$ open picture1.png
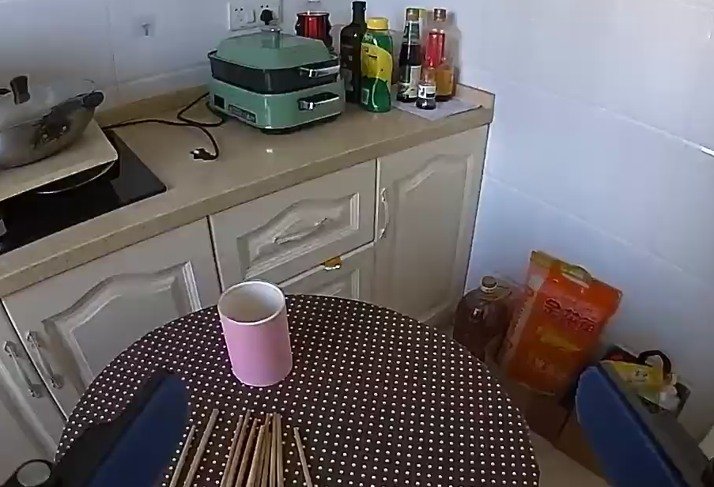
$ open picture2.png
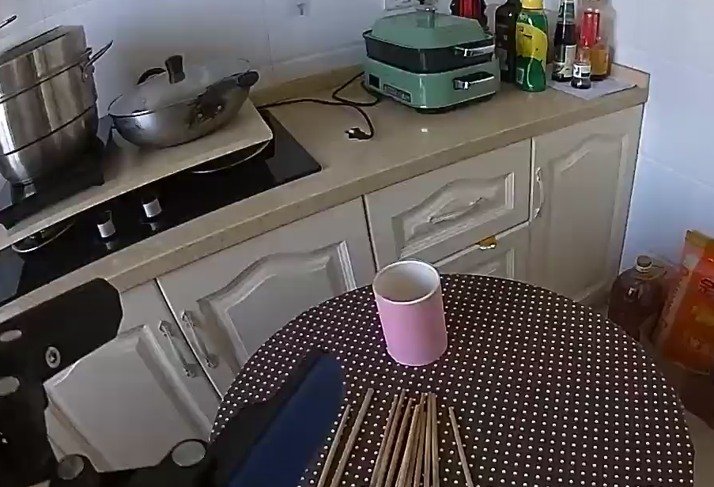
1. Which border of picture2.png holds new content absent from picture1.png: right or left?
left
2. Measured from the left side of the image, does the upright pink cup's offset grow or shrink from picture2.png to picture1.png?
shrink
